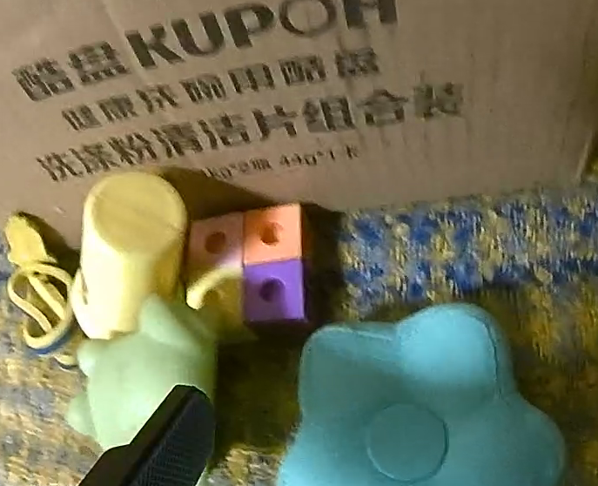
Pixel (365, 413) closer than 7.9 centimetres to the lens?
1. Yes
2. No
2

